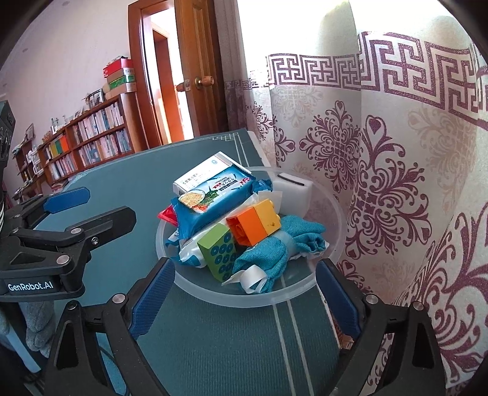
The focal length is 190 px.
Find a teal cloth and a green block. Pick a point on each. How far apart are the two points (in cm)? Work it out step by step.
Teal cloth: pixel (271, 255), depth: about 15.7 cm
Green block: pixel (217, 244), depth: about 15.6 cm
Difference across the image: about 4.7 cm
Depth difference = 15.7 - 15.6 = 0.1 cm
Straight-line distance = sqrt(difference across the image^2 + depth difference^2) = sqrt(4.7^2 + 0.1^2) = 4.7 cm
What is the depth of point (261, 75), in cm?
36.2
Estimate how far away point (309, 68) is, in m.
0.21
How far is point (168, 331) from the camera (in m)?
0.14
